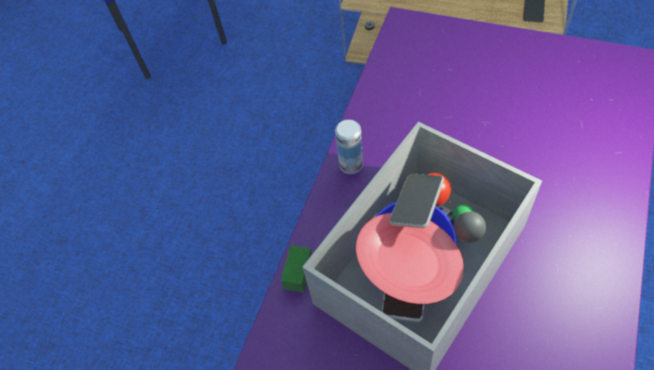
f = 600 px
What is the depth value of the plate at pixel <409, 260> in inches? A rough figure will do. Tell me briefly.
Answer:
42 inches.
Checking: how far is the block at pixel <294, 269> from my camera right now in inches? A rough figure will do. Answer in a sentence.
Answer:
It's about 46 inches away.
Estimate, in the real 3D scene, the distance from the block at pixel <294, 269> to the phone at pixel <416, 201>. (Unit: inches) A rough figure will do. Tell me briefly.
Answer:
11 inches
